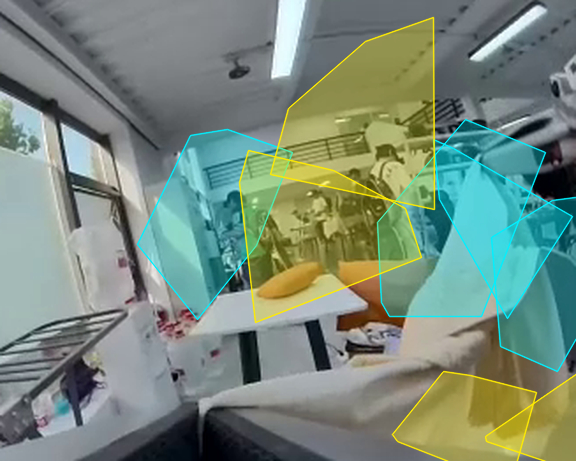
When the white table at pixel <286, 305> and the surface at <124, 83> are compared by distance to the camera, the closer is the white table at pixel <286, 305>.
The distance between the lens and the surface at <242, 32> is 2.2 metres.
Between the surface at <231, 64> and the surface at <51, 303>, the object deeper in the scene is the surface at <231, 64>.
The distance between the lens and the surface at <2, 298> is 0.8 metres.
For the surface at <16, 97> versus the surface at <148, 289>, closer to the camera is the surface at <16, 97>.
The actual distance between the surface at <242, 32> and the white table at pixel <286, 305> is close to 2.4 metres.
